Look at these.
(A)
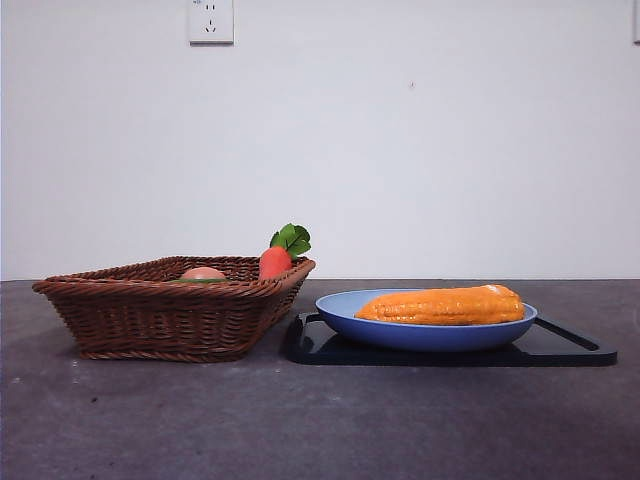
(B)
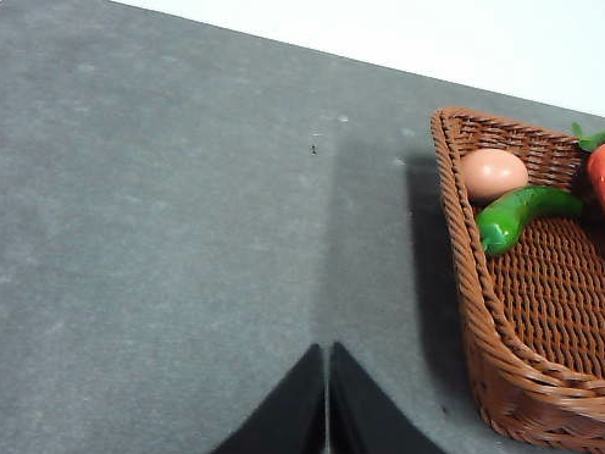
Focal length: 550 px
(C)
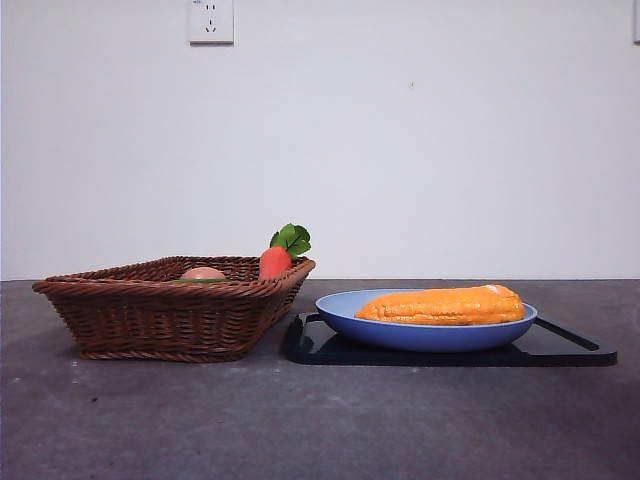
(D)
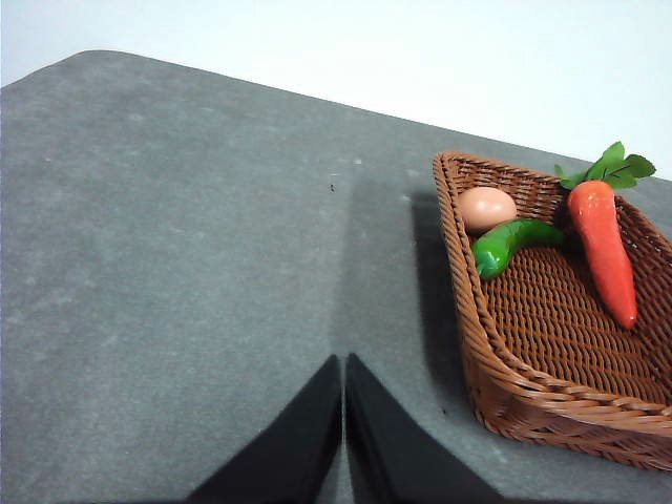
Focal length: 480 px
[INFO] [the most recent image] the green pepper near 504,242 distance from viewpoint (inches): 14.6
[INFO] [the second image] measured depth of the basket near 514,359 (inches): 8.5
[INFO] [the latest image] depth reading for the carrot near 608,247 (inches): 15.5
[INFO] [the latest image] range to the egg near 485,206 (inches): 16.4
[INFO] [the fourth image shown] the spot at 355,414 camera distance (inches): 3.8
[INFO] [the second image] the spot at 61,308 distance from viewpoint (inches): 10.9
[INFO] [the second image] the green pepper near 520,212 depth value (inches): 14.6
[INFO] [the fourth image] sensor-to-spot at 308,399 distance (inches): 3.8
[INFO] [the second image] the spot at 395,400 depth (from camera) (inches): 10.6
